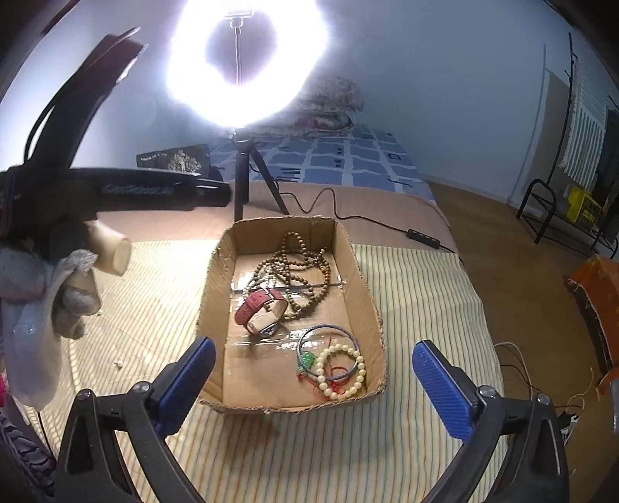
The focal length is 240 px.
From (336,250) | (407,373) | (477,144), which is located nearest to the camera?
(407,373)

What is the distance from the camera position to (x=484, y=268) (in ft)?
2.957

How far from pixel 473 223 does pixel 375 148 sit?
77.6 cm

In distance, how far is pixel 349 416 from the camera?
0.213 m

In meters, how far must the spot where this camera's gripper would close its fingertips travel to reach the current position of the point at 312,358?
0.139

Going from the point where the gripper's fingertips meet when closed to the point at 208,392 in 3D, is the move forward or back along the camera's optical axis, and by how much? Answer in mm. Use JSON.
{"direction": "forward", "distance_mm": 62}

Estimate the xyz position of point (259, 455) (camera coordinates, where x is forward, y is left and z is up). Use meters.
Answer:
(0.179, 0.051, -0.185)

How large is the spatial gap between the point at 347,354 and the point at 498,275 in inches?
41.18

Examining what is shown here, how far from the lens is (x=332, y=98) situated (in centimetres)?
87.0

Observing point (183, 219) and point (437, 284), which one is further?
point (183, 219)

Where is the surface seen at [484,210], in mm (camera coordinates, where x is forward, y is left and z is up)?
(1322, -1226, 414)

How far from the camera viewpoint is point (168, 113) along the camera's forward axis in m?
0.707

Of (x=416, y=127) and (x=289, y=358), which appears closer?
(x=289, y=358)

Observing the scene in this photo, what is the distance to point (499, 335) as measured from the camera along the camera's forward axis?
64.5 centimetres

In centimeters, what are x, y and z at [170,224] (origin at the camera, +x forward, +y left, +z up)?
(46.0, 31.5, 9.9)

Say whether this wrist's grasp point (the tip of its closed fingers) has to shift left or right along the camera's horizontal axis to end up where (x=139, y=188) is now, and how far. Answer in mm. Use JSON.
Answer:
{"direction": "left", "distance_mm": 81}

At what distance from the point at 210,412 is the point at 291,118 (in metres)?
1.181

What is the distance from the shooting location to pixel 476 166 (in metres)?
1.381

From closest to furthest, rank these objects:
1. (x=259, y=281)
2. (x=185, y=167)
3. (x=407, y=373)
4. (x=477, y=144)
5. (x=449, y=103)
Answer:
(x=407, y=373)
(x=259, y=281)
(x=185, y=167)
(x=449, y=103)
(x=477, y=144)

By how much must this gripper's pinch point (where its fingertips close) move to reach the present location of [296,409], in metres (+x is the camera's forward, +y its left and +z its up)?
(0.035, 0.013, -0.074)

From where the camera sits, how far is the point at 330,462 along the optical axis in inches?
6.96

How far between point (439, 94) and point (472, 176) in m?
0.692

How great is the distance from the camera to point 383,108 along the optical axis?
4.148ft

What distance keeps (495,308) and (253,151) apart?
0.986 metres

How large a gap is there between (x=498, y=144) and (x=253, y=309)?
2.020 metres

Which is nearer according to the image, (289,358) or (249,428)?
(249,428)

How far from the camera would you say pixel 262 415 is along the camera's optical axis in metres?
0.212
